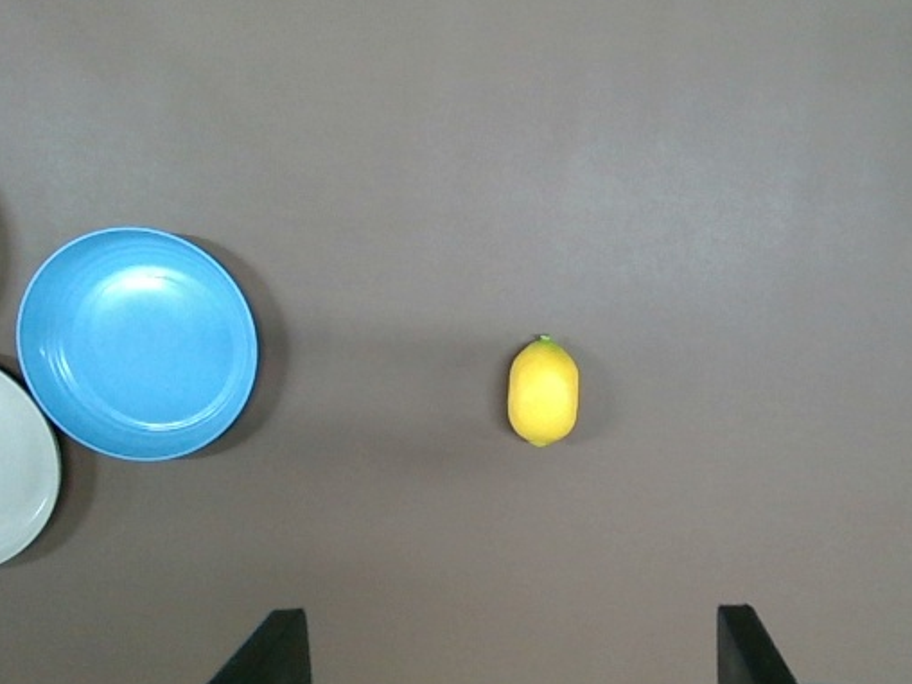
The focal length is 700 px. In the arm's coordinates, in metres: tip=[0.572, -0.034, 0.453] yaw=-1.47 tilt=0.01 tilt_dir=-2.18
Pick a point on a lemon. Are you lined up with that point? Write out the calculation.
Lemon: at (544, 392)
Where the gripper would land: (538, 375)
Offset right in the picture ≈ 0.006 m
Offset up in the picture ≈ -0.013 m
Picture right, in the arm's axes = (cos(yaw), sin(yaw)) = (cos(-1.47), sin(-1.47)) = (0.101, -0.995)
Picture up, in the arm's axes = (-sin(yaw), cos(yaw)) = (0.995, 0.101)
Move = offset right · picture right + offset up · picture up = 0.006 · (0.101, -0.995) + (-0.013) · (0.995, 0.101) = (-0.012, -0.007) m
New position = tip + move = (0.572, -0.034) + (-0.012, -0.007) = (0.560, -0.041) m
Distance to move = √((-0.012)² + (-0.007)²) = 0.014 m
Lined up (within 0.02 m)? 0.014 < 0.02, so yes
